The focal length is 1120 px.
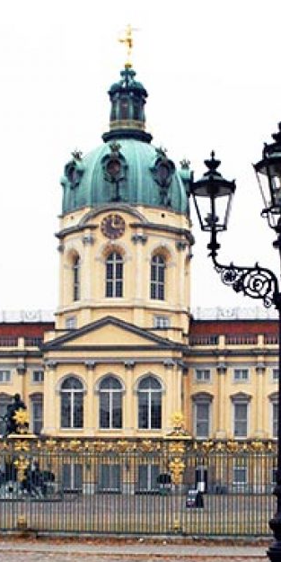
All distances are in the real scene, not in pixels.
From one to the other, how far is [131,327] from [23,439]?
3431 cm

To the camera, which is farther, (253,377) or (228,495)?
(253,377)

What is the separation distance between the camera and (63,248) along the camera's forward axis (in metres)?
69.1

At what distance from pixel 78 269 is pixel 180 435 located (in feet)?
127

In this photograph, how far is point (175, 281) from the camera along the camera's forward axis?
67173 mm

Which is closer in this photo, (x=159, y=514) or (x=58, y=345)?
(x=159, y=514)

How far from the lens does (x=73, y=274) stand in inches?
2692

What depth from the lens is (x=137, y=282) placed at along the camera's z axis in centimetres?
6545

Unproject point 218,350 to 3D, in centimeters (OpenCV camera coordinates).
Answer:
(461, 409, 6611)

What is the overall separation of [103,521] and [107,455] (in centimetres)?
187

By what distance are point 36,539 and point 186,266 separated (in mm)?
43838

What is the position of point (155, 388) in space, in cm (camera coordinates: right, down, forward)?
(88, 618, 6421)

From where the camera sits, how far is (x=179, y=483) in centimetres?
2794

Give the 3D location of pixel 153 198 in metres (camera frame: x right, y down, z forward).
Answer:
(0.82, -4.97, 67.77)

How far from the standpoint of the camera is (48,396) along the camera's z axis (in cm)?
6545

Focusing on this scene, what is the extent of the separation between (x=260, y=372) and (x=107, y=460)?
38109 millimetres

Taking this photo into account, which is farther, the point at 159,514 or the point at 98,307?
the point at 98,307

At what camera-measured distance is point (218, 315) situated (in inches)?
2938

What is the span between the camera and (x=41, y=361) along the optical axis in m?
69.1

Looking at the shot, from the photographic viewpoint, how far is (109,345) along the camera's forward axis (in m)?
64.4

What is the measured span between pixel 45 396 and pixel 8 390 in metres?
4.70
